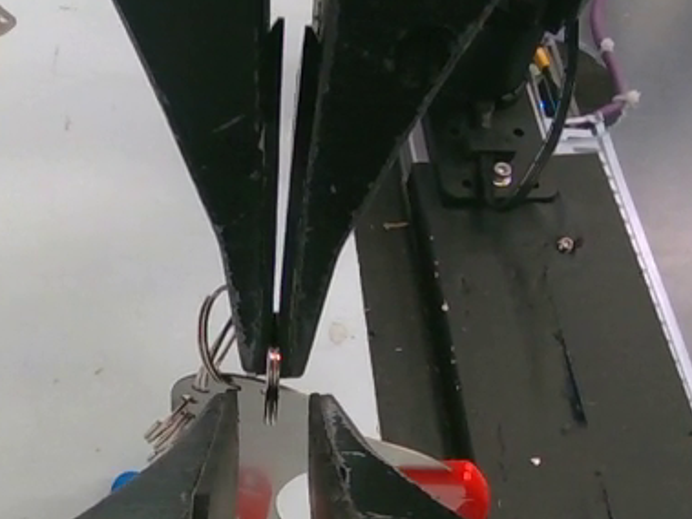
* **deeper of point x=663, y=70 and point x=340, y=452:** Point x=663, y=70.
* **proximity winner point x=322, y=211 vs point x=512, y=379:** Point x=322, y=211.
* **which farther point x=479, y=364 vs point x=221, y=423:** Point x=479, y=364.
